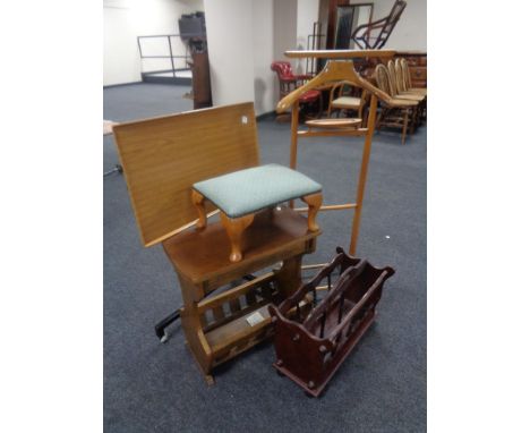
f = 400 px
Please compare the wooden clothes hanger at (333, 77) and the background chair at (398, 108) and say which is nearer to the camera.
The wooden clothes hanger.
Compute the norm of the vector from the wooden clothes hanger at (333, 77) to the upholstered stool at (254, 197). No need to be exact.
2 ft.
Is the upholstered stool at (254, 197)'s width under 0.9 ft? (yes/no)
No.
